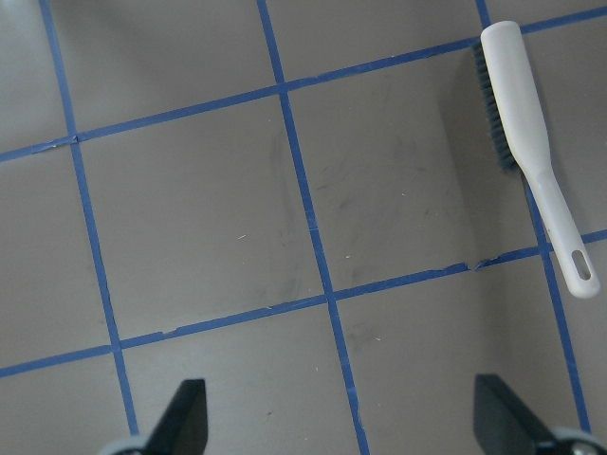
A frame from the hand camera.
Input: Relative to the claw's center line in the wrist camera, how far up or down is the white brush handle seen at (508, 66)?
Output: 7.4 inches up
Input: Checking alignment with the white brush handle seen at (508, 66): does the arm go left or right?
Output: Right
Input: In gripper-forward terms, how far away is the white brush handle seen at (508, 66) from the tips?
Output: 11.4 inches
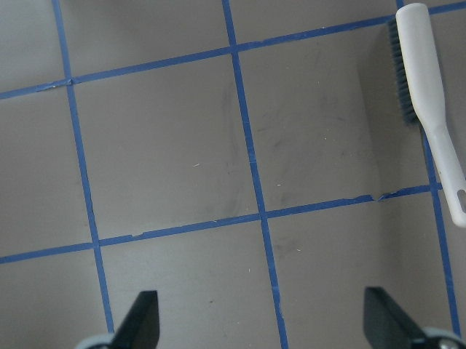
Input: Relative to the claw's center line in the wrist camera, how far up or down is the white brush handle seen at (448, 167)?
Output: 1.7 inches up
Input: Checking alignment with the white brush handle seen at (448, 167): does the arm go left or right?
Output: Right
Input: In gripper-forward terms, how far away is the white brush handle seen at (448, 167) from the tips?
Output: 9.6 inches
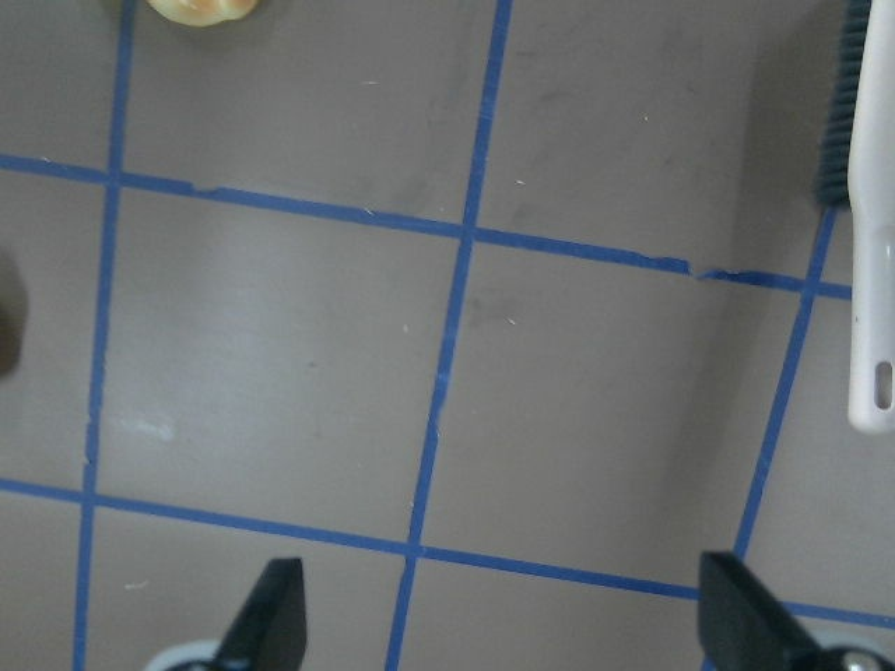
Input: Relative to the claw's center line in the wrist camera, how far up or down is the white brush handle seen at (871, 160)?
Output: 5.4 inches up
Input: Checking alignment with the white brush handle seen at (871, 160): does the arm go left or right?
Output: Right
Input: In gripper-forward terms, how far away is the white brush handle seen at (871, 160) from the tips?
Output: 9.1 inches
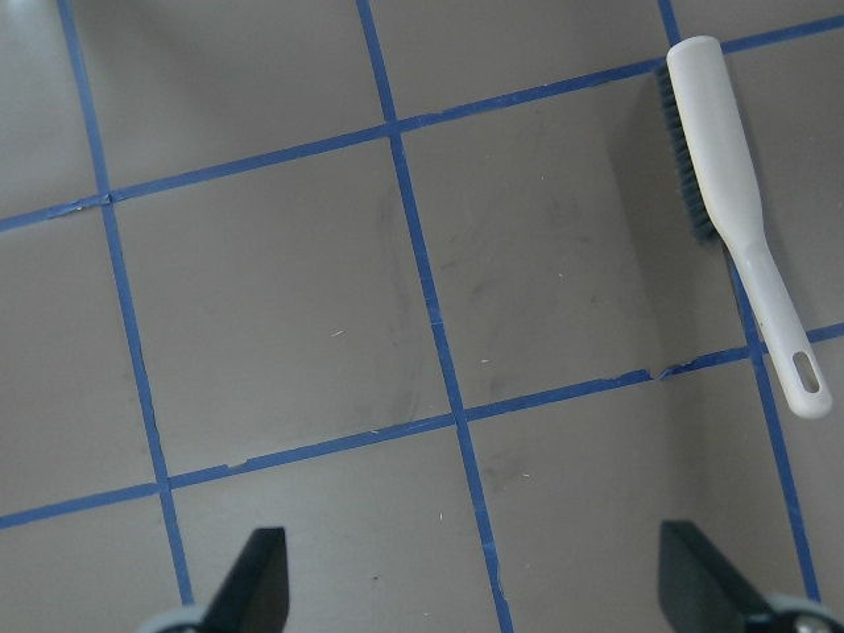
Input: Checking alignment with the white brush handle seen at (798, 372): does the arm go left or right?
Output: Right
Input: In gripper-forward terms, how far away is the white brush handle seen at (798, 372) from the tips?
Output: 9.8 inches
